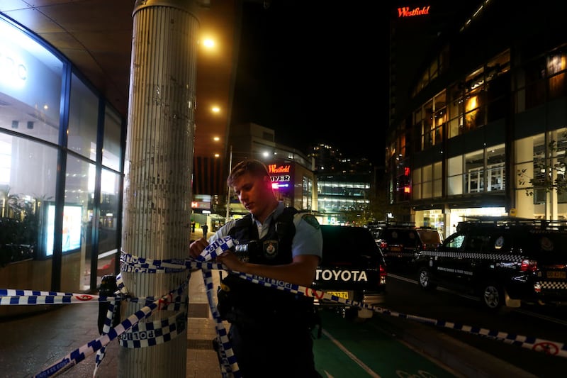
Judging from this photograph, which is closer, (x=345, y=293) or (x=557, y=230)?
(x=345, y=293)

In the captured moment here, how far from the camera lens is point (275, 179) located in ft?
116

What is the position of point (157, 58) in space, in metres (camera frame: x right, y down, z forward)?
(-0.62, -0.64, 1.92)

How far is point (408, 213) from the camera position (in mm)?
35812

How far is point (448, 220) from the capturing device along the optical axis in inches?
1126

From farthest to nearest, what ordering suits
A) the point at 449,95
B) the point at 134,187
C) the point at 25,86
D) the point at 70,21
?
1. the point at 449,95
2. the point at 25,86
3. the point at 70,21
4. the point at 134,187

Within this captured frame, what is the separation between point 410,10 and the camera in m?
58.1

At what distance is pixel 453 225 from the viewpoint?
27.8 metres

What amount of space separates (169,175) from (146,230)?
0.29m

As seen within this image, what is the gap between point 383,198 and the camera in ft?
142

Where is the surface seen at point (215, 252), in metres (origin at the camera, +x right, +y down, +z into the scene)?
(-0.37, 0.34, 2.08)

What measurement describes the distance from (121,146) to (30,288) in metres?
5.28

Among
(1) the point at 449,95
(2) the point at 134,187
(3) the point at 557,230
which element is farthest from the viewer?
(1) the point at 449,95

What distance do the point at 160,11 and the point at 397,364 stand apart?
5.23 m

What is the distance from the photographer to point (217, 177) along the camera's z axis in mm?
18312

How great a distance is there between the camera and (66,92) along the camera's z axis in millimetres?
7383

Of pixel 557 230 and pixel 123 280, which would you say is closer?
pixel 123 280

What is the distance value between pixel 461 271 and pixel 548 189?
20.4ft

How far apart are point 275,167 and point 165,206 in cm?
3434

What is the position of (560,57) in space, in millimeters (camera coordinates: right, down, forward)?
(13138, -6242, 18438)

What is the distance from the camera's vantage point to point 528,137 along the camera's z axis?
20469mm

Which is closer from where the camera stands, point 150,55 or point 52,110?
point 150,55

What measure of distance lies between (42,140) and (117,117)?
13.1ft
